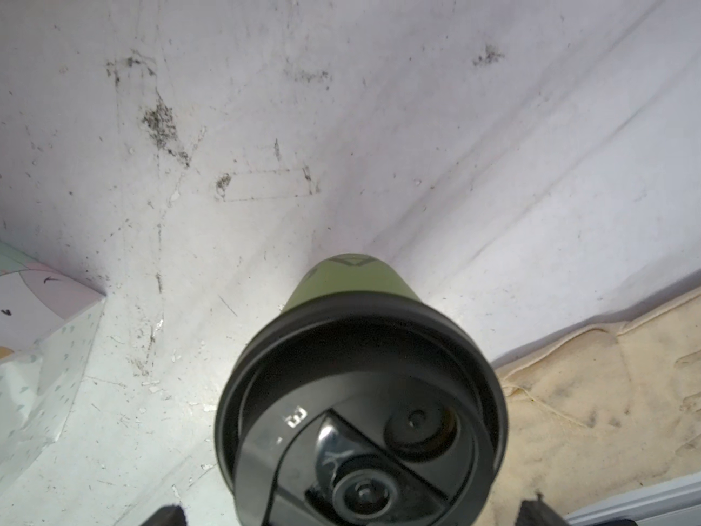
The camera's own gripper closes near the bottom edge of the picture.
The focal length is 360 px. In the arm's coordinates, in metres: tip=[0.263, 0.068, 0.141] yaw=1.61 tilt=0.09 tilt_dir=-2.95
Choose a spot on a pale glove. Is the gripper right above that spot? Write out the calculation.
Pale glove: at (644, 399)
Going straight down, the gripper lands at: (344, 512)
Offset right in the picture ≈ 0.187 m
Offset up in the picture ≈ -0.050 m (measured in the arm's xy plane; from this camera angle, the point appears above the landing spot)
Picture right, in the arm's axes = (cos(yaw), sin(yaw)) = (cos(1.61), sin(1.61)) = (-0.039, 0.999)
Picture up, in the arm's axes = (-sin(yaw), cos(yaw)) = (-0.999, -0.039)
Move = offset right × picture right + offset up × picture up = 0.187 × (-0.039, 0.999) + (-0.050) × (-0.999, -0.039) = (0.043, 0.189) m
Target = tip + move = (0.263, 0.068) + (0.043, 0.189) = (0.306, 0.257) m
Length of the move = √(0.043² + 0.189²) = 0.194 m
Lined up (within 0.02 m)? 0.194 ≥ 0.02, so no
